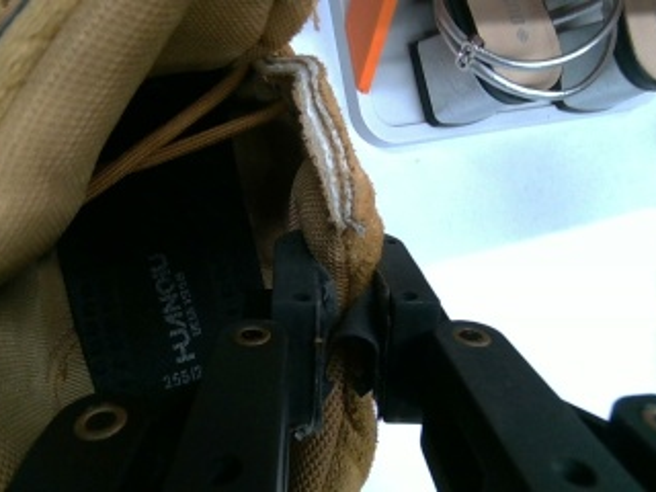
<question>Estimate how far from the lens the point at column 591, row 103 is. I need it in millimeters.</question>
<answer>Its depth is about 294 mm.</answer>
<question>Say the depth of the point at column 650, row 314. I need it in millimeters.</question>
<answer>The depth is 353 mm.</answer>
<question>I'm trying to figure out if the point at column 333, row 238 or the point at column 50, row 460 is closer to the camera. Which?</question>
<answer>The point at column 50, row 460 is nearer the lens.</answer>
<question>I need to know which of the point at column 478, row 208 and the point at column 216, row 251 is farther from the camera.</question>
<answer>The point at column 478, row 208 is further away.</answer>
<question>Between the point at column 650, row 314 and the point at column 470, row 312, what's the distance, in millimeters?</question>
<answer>Approximately 167 mm.</answer>
